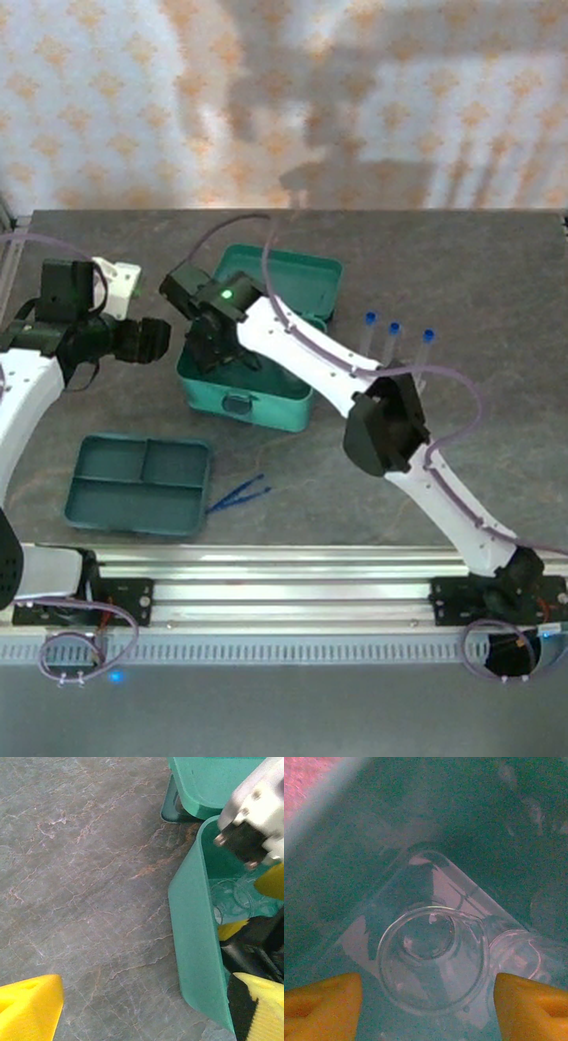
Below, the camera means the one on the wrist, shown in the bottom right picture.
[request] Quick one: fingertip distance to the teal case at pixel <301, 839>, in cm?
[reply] Straight-line range from the fingertips to the teal case at pixel <301, 839>: 12.5 centimetres.
